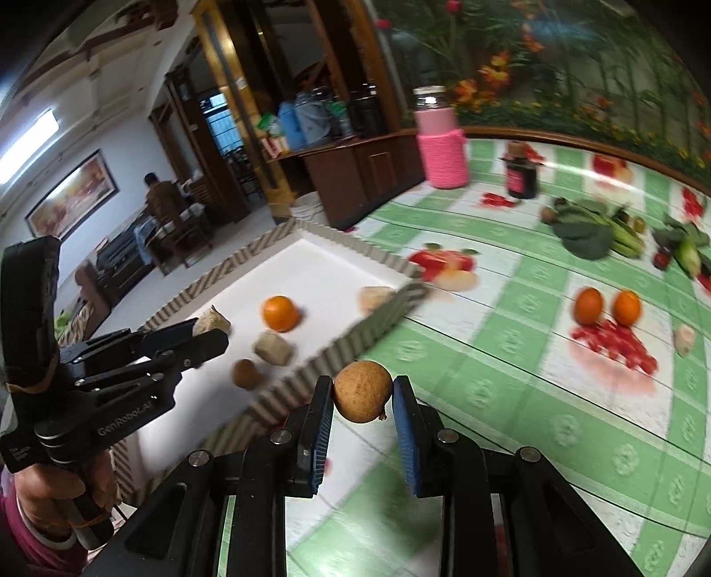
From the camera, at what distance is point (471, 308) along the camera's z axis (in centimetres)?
22.8

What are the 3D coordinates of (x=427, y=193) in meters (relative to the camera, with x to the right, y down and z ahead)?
(0.121, -0.213, 0.432)

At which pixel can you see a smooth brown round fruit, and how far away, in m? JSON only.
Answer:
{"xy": [363, 397], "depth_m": 0.108}

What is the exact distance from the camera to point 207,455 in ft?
0.218

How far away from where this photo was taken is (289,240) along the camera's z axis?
14.65 inches

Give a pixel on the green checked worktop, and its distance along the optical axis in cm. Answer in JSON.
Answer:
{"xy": [489, 400], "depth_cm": 16.6}

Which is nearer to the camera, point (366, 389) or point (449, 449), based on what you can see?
point (449, 449)

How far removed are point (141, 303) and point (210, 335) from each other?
3472 mm

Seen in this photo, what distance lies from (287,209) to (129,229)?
335.9cm

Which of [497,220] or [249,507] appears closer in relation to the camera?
[249,507]

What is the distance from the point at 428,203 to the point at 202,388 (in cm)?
40.1

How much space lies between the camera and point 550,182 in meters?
0.367

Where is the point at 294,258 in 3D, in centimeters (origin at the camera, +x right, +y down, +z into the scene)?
(-8.3, -7.6, 35.1)

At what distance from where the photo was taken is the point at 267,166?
186.7 centimetres

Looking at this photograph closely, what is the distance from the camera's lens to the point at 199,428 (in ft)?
0.649

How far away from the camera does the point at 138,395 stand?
94 mm

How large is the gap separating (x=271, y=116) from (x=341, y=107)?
1.831ft

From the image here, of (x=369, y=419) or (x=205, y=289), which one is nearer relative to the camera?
(x=369, y=419)

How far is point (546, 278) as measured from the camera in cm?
22.4
